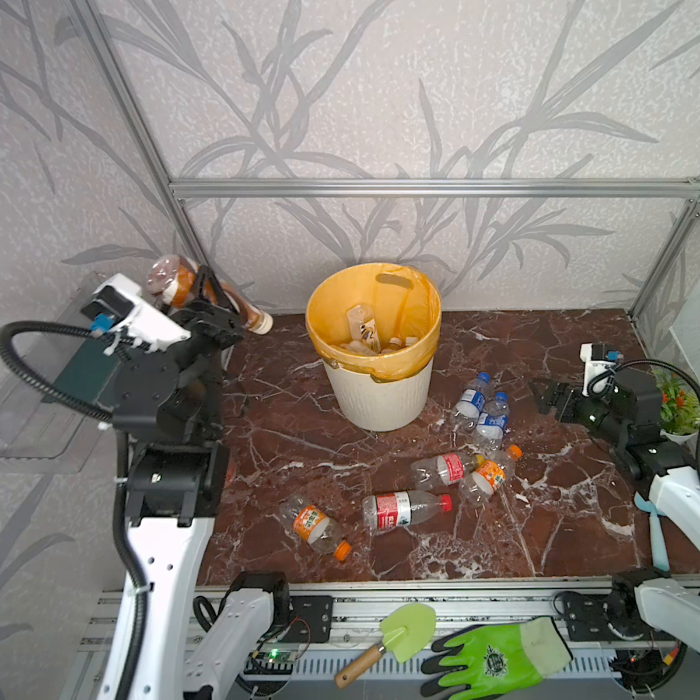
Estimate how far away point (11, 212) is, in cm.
61.0
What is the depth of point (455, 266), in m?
1.16
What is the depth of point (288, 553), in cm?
82.6
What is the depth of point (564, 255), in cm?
113.6
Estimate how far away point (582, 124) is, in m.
0.88
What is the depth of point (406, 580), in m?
0.80
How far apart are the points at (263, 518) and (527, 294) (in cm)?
88.4
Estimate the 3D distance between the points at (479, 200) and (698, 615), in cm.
85.7
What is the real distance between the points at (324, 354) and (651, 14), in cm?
82.3
